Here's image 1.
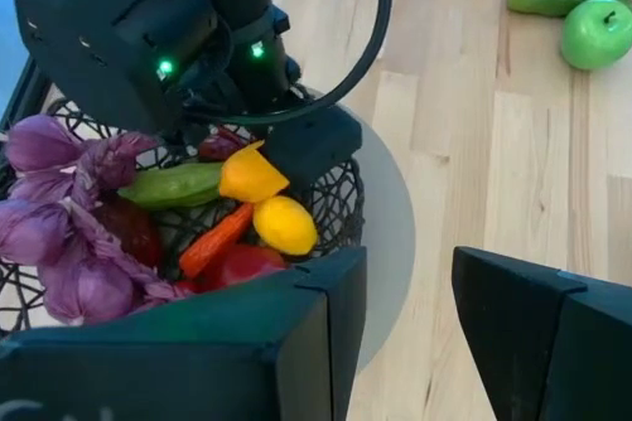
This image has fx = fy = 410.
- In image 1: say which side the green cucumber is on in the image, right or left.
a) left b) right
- a
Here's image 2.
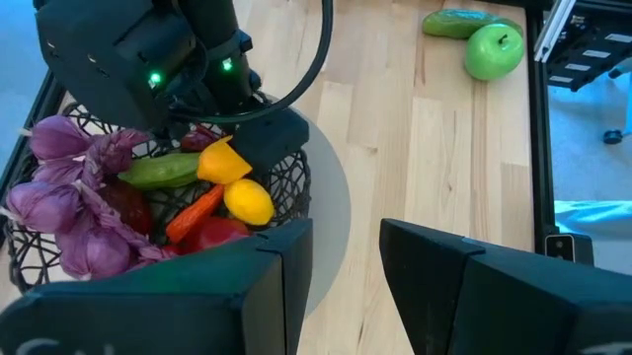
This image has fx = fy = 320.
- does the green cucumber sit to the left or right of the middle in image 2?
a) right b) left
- b
